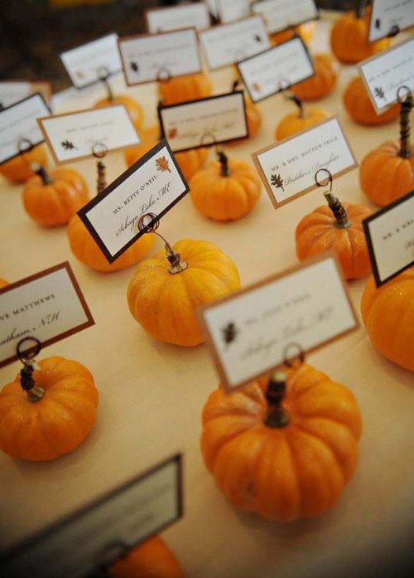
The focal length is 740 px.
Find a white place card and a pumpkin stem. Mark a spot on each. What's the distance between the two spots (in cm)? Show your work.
White place card: at (276, 319), depth ≈ 35.6 cm
Pumpkin stem: at (276, 401), depth ≈ 35.7 cm
Difference across the image ≈ 4.0 cm
Depth difference = 35.7 - 35.6 = 0.1 cm
Straight-line distance = √(difference across the image² + depth difference²) = √(4.0² + 0.1²) = 4.0 cm
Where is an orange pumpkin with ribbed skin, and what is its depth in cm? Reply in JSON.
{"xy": [282, 449], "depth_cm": 35.7}
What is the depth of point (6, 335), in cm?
40.7
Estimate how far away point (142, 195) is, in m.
0.460
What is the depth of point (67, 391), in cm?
41.3
